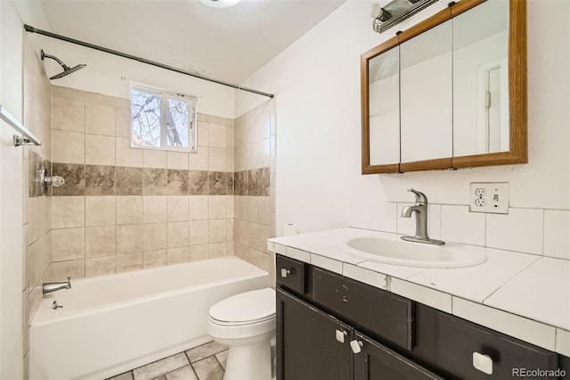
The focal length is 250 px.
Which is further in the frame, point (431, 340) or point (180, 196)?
point (180, 196)

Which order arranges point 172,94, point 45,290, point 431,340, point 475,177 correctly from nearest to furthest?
1. point 431,340
2. point 475,177
3. point 45,290
4. point 172,94

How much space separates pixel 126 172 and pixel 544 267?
2738 millimetres

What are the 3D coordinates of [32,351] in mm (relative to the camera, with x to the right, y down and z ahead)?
(-1406, 900, 1396)

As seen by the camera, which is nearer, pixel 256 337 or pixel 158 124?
pixel 256 337

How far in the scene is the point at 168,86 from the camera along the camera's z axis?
2.49m

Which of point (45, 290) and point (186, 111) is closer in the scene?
point (45, 290)

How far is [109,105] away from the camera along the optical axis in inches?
87.1

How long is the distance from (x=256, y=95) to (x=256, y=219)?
122cm

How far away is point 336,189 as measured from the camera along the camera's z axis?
1.60 m

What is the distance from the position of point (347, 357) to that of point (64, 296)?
219 centimetres

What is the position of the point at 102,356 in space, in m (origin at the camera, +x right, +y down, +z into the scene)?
(-1.13, 1.03, 1.56)

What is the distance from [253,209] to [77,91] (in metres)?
1.78

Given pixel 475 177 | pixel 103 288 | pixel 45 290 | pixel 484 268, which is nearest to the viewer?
pixel 484 268

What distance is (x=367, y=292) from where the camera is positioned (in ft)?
2.52

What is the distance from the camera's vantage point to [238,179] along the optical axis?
9.23ft

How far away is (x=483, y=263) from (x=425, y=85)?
81cm

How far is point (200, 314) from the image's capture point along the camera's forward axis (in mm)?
1918

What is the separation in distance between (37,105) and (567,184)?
263 centimetres

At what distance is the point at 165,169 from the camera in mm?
2484

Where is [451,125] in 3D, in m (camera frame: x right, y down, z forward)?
(0.71, -0.28, 1.07)

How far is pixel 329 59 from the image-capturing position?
1655 millimetres

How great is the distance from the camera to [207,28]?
181 cm
